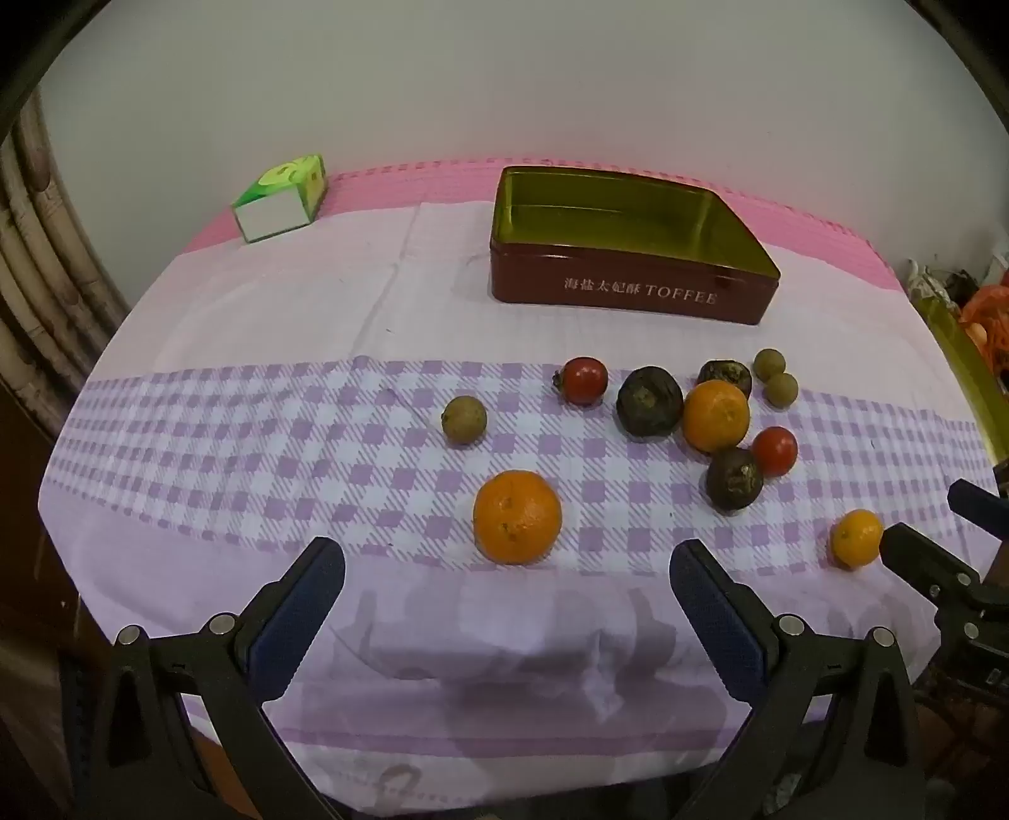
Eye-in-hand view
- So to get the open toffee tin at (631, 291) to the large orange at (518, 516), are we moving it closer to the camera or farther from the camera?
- Closer.
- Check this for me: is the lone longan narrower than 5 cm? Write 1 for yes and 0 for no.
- 1
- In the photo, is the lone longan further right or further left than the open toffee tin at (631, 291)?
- Left.
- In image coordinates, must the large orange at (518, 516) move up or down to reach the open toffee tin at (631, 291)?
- Up.
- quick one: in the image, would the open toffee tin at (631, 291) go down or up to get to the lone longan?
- Down.
